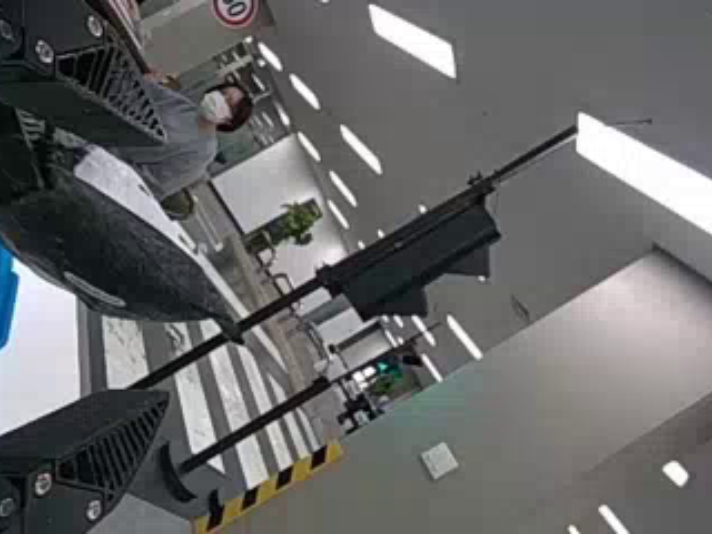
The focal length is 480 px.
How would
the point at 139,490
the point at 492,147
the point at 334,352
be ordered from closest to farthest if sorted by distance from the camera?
the point at 139,490, the point at 492,147, the point at 334,352

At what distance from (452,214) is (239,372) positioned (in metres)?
3.335

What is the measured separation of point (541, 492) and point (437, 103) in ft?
10.366

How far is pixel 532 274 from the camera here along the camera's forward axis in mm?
4014

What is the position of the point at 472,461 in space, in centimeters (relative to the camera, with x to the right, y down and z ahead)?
(50.3, 84.2, 210.5)

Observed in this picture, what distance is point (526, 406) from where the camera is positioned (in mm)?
2194

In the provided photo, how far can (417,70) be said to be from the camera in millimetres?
4138

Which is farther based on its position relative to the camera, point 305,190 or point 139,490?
point 305,190

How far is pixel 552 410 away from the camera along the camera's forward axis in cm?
214.5

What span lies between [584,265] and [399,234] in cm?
176.6

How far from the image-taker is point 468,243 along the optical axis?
6.727 ft

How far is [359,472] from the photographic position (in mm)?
2220

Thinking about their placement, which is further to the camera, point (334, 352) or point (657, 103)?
point (334, 352)

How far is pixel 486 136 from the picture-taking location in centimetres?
370.2

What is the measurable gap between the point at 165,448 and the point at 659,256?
2666mm

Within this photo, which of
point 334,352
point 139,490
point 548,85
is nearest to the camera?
point 139,490

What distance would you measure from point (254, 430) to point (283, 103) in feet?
23.313

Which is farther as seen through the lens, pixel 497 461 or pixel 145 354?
pixel 145 354

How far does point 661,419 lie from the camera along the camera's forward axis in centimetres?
199.9

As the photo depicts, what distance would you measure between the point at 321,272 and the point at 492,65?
199.9 cm

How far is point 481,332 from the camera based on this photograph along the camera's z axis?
6246 millimetres

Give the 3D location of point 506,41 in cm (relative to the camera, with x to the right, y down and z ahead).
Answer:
(88.8, -134.4, 287.9)

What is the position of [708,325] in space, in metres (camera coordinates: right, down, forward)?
(1.560, 0.261, 2.181)
